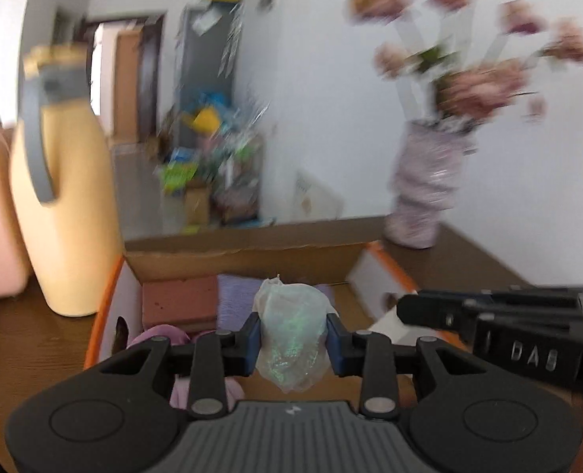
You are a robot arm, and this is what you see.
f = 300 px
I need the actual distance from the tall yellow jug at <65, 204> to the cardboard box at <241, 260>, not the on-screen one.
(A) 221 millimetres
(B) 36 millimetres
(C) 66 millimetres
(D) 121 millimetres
(A)
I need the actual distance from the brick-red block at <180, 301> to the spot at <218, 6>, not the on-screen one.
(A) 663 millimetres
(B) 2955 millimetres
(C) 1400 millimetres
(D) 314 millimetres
(B)
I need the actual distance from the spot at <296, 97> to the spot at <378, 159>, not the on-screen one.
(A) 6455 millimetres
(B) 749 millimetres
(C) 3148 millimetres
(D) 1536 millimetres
(B)
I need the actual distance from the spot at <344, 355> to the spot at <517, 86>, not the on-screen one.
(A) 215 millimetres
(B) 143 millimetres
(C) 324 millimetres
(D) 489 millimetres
(D)
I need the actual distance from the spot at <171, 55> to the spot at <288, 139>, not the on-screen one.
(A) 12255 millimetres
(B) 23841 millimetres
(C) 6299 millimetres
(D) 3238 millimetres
(D)
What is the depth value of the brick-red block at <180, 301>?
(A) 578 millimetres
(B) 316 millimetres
(B)
